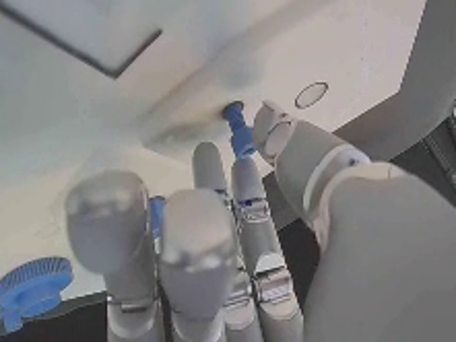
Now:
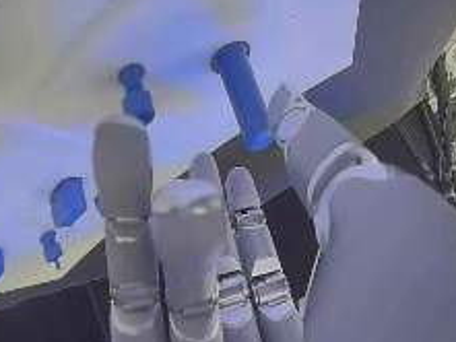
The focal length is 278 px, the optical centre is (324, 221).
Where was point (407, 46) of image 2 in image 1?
[445, 72]
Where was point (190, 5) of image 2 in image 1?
[290, 54]
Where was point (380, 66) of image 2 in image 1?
[421, 91]
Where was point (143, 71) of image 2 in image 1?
[243, 106]
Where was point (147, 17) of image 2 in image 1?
[256, 64]
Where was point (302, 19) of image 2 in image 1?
[368, 61]
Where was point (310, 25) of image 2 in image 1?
[373, 65]
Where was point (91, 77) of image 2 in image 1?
[195, 112]
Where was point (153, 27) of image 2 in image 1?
[258, 73]
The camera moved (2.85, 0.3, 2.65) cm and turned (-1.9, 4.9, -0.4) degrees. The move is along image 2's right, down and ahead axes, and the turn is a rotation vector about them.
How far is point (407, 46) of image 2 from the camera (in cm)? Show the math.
Match in image 1: (445, 72)
Lens distortion: too large to triangulate
Depth by eye ≈ 26.8 cm
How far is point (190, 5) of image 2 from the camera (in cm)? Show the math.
Match in image 1: (290, 54)
Lens distortion: too large to triangulate
Depth by eye ≈ 9.3 cm
